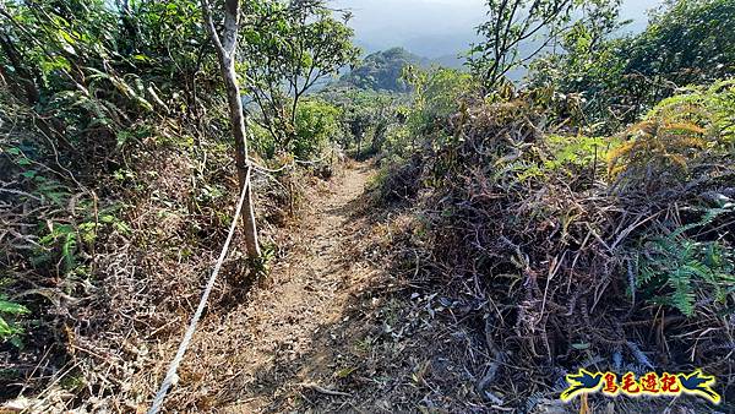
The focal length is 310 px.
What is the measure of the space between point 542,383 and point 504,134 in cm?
219

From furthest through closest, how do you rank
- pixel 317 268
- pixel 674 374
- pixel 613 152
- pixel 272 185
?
pixel 272 185, pixel 317 268, pixel 613 152, pixel 674 374

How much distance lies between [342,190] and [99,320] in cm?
796

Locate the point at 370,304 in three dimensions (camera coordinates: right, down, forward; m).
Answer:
(0.03, 0.99, 3.15)

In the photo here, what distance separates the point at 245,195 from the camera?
3492 mm

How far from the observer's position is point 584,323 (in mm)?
1998

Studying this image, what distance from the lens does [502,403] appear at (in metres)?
1.96

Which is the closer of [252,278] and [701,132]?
[701,132]

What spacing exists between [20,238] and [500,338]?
3.73 meters

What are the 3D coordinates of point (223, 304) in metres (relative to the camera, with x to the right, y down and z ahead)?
(-1.63, 1.10, 3.50)

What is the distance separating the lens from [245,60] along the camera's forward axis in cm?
868

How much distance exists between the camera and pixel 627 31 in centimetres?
508

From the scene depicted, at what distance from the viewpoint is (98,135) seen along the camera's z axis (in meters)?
3.20

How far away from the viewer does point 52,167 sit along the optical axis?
2898 mm

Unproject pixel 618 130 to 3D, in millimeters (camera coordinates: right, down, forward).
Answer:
(2872, -878, 3539)

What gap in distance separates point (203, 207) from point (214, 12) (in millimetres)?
2398

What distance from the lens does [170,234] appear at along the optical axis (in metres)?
3.31

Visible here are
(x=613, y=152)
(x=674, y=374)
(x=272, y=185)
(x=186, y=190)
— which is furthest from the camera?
(x=272, y=185)

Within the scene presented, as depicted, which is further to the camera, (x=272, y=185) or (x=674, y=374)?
(x=272, y=185)

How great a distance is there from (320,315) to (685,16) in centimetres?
572

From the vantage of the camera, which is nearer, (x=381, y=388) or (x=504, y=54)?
(x=381, y=388)

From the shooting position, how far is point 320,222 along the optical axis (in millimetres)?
6367

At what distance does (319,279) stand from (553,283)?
2.78 metres
